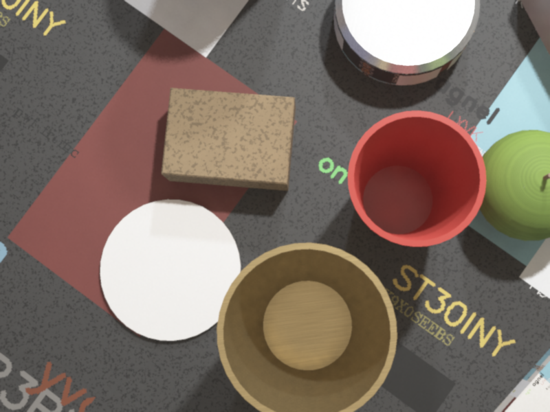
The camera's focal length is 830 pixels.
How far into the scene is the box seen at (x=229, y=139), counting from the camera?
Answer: Approximately 487 mm.
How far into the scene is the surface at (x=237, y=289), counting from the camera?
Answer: Approximately 398 mm.
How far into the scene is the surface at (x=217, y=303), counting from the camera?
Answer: Approximately 502 mm.
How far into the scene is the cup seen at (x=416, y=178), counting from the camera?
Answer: Approximately 505 mm.
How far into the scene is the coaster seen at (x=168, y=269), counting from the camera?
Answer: Approximately 506 mm.
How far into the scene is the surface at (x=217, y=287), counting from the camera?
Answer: Approximately 503 mm.
